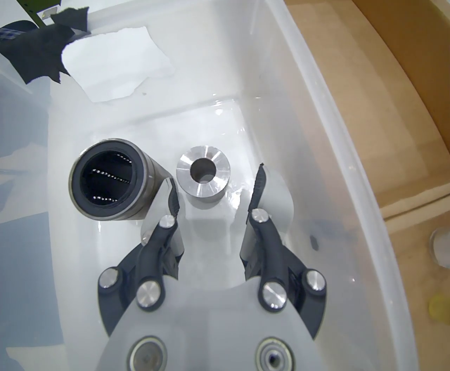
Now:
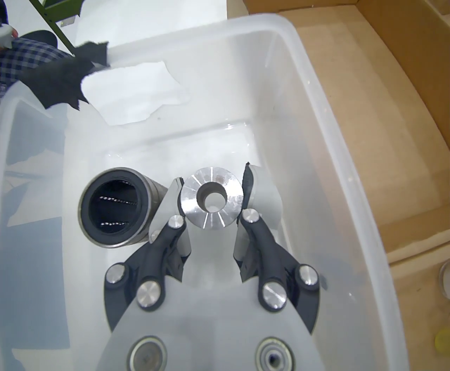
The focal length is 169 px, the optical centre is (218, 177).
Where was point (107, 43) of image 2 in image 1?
[87, 8]
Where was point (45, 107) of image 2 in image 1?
[26, 82]
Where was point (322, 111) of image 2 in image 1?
[307, 65]
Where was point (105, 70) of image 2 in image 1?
[86, 37]
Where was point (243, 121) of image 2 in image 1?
[231, 97]
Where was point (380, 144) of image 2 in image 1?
[367, 117]
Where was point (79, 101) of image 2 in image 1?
[60, 73]
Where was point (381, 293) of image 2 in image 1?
[374, 236]
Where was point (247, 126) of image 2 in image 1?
[235, 103]
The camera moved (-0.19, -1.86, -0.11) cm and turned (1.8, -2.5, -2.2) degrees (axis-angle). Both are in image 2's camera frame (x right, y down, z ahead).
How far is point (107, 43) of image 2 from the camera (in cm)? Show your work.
Match in image 1: (87, 8)
Lens distortion: too large to triangulate
Depth by eye ≈ 9.7 cm
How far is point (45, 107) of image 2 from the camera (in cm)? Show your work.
Match in image 1: (26, 82)
Lens distortion: too large to triangulate
Depth by eye ≈ 12.1 cm
